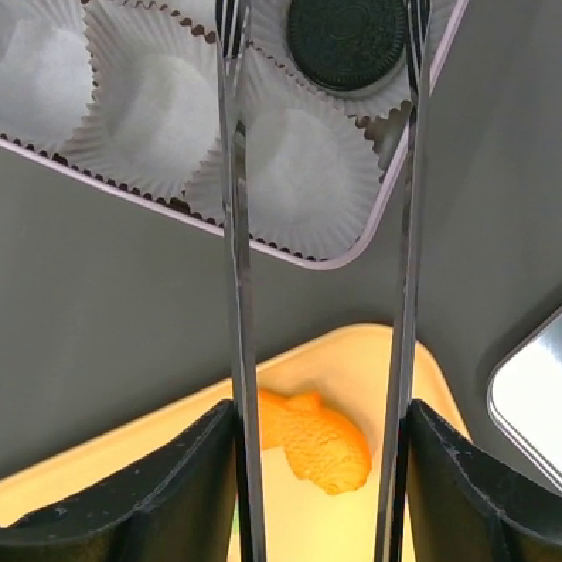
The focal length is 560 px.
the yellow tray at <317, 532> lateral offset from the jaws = 5 mm to the left
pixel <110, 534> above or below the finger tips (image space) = below
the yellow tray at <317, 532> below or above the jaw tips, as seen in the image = below
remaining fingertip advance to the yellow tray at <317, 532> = 19 mm
